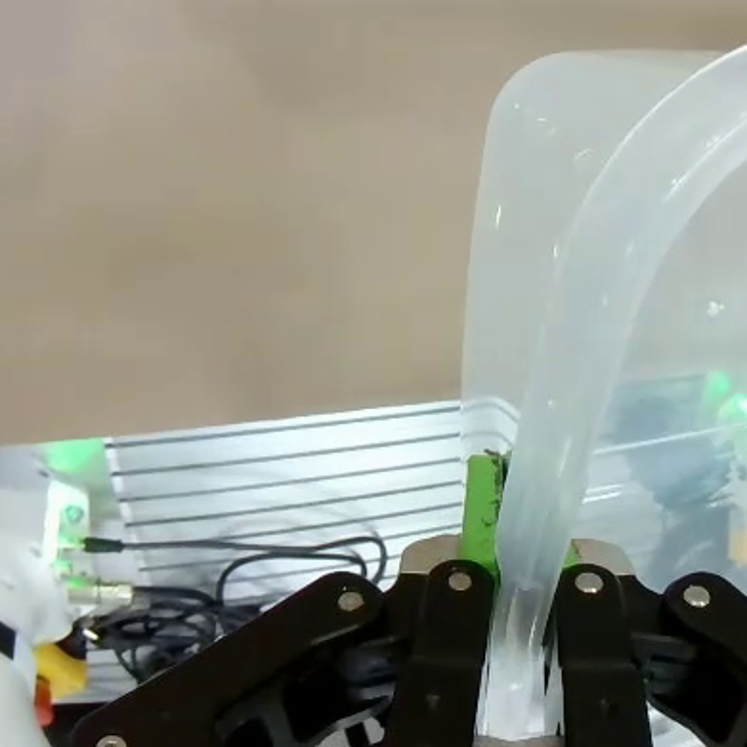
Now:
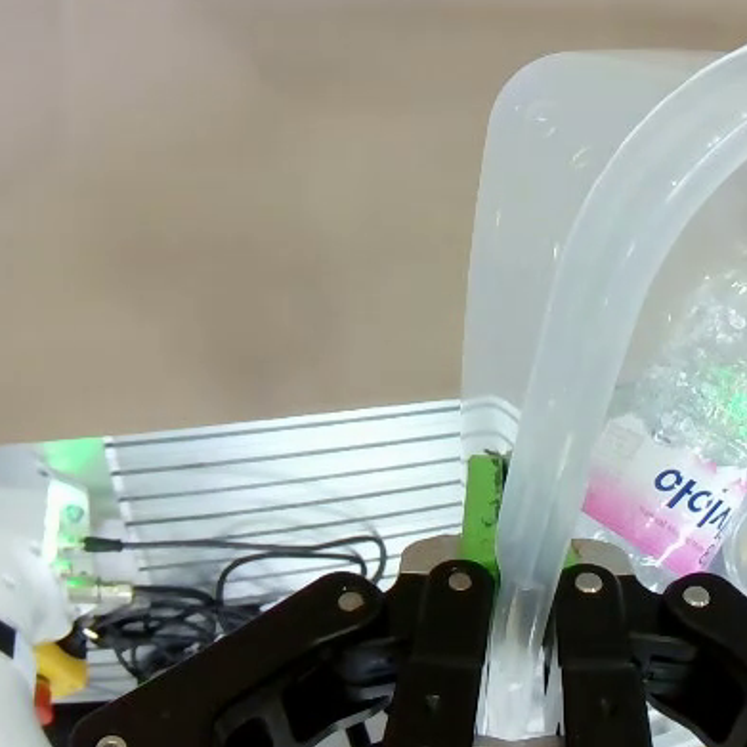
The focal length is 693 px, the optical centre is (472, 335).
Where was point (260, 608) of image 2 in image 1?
[260, 608]
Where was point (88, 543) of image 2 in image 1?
[88, 544]
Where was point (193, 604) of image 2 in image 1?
[194, 605]
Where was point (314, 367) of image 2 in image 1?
[315, 368]
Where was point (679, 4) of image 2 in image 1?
[681, 4]
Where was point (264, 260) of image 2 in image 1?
[265, 260]
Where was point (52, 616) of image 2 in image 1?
[52, 616]
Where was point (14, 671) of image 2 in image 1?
[14, 672]
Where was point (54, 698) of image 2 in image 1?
[54, 699]
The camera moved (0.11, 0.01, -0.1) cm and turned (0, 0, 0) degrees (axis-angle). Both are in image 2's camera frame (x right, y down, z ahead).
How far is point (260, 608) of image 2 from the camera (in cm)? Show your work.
Match in image 1: (260, 608)
Lens distortion: too large to triangulate
Estimated depth: about 65.9 cm
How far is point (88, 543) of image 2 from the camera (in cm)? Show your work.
Match in image 1: (88, 544)
Lens distortion: too large to triangulate
Estimated depth: about 51.0 cm
